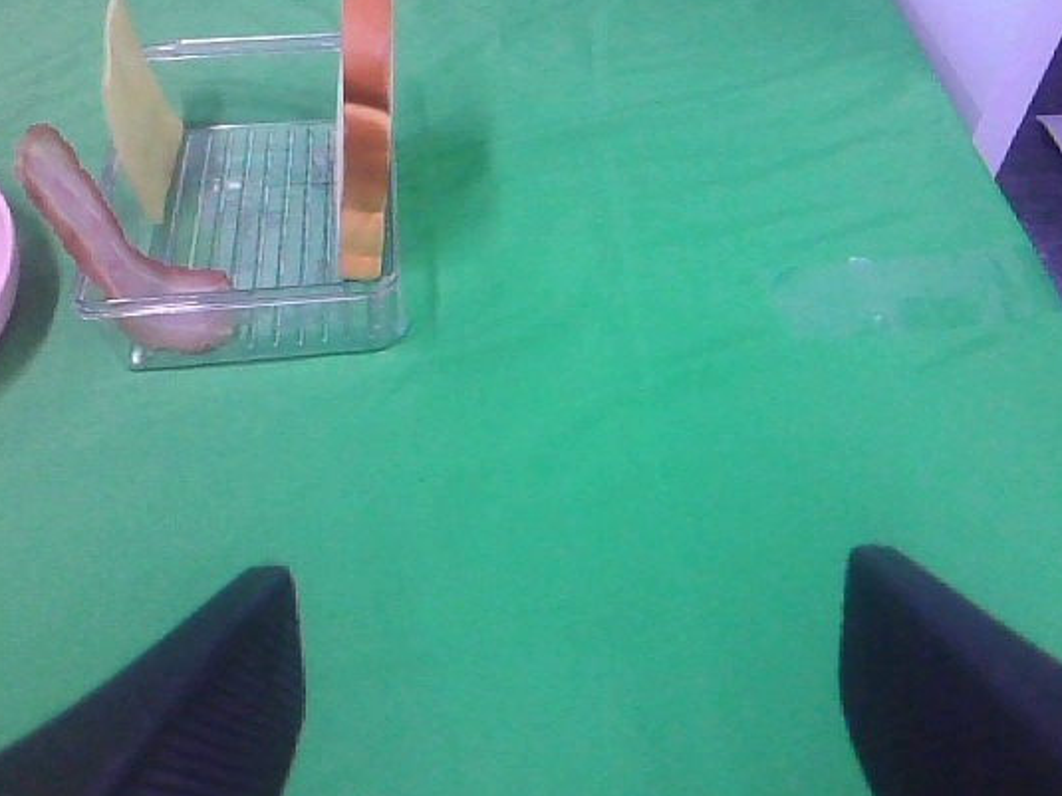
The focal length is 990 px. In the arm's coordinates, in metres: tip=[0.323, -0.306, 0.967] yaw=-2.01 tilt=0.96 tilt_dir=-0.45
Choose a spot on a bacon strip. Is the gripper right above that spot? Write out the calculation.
Bacon strip: at (54, 179)
Going straight down, the gripper lands: below the image
Offset right in the image: about -0.194 m
Offset up in the image: about 0.247 m
Image right, in the arm's axes = (cos(yaw), sin(yaw)) = (cos(-2.01), sin(-2.01)) = (-0.425, -0.905)
Image up, in the arm's axes = (-sin(yaw), cos(yaw)) = (0.905, -0.425)
Move = offset right * image right + offset up * image up = -0.194 * (-0.425, -0.905) + 0.247 * (0.905, -0.425) = (0.306, 0.071) m
New position = tip + move = (0.323, -0.306) + (0.306, 0.071) = (0.629, -0.235) m
Length of the move = sqrt(0.306^2 + 0.071^2) = 0.314 m
Lined up (within 0.02 m)? 0.314 >= 0.02, so no
